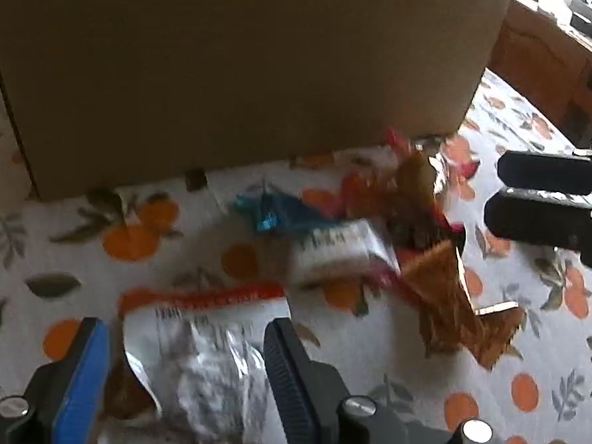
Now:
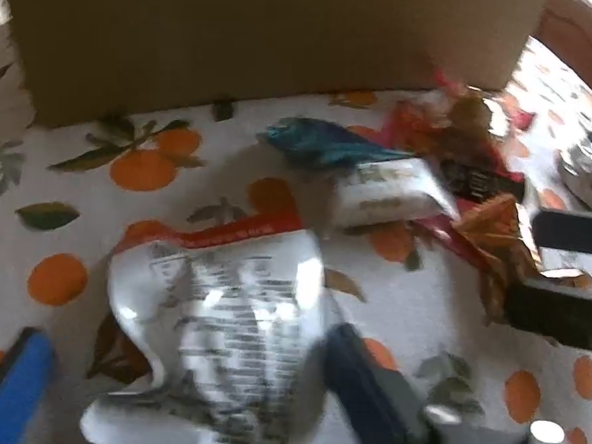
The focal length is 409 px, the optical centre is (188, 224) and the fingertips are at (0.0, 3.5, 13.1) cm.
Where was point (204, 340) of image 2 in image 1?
[194, 386]
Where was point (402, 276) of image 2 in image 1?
[351, 322]
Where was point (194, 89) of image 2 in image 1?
[170, 161]
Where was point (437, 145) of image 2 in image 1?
[384, 206]
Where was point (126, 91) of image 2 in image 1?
[112, 169]
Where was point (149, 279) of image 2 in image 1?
[155, 335]
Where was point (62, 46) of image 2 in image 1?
[55, 135]
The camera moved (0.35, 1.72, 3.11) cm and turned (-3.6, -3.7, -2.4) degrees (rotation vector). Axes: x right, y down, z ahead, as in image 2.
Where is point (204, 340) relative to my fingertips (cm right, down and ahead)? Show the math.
Match in image 1: (194, 386)
Lens distortion: too large to triangulate
Depth by eye ≈ 10.0 cm
Right of the camera = (x − centre x) × depth / focal length = (204 − 188) × 10.0 / 409 = 0.4 cm
Down from the camera = (y − centre y) × depth / focal length = (340 − 224) × 10.0 / 409 = 2.8 cm
Offset = (right, down, depth) − fingertips = (0.4, 2.8, 10.0) − (0.0, 3.5, 13.1) = (0.4, -0.7, -3.1) cm
Would closing now pinch that exact spot? maybe
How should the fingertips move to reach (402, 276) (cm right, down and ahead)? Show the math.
Match in image 1: (351, 322)
Lens distortion: too large to triangulate
Depth by eye ≈ 13.2 cm
Right of the camera ≈ 7.7 cm
Down from the camera ≈ 1.9 cm
Offset = (right, down, depth) − fingertips = (7.7, 1.9, 13.2) − (0.0, 3.5, 13.1) = (7.7, -1.6, 0.1) cm
Would closing now pinch that exact spot? no
